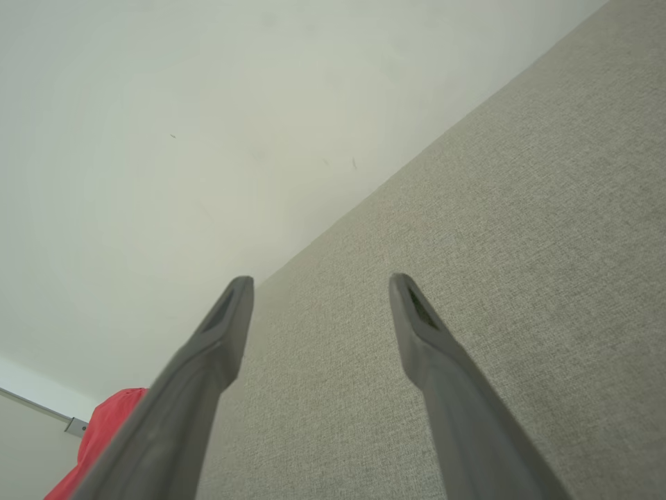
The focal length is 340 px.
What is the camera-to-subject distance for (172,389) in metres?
0.068

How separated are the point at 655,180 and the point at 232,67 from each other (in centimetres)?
54.2

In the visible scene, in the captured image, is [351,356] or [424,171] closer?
[351,356]

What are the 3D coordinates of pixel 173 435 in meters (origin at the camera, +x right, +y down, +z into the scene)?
(-0.029, 0.034, 0.060)

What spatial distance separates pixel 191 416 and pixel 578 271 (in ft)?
0.615

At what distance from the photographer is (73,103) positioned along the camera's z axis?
22.67 inches

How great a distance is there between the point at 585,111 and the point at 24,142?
830 millimetres

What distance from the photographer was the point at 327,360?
27.2 cm

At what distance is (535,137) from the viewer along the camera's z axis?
10.35 inches

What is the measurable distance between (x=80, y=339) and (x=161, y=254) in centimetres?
41.7

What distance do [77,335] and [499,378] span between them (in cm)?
105.5

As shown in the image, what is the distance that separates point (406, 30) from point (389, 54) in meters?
0.036

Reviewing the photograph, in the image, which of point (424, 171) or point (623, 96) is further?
point (424, 171)

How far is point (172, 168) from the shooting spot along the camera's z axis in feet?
2.057

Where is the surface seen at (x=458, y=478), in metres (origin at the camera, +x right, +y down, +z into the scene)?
(0.023, 0.041, 0.058)

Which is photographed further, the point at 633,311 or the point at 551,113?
the point at 551,113

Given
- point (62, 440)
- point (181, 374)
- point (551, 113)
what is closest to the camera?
point (181, 374)

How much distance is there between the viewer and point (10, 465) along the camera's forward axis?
0.871 metres

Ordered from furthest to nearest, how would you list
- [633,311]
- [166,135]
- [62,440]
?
[62,440] → [166,135] → [633,311]

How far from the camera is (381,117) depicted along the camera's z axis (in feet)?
1.843

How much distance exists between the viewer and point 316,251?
45.3cm

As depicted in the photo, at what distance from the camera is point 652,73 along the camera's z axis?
21.9 cm

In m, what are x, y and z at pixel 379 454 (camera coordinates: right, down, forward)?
(0.027, 0.118, 0.187)
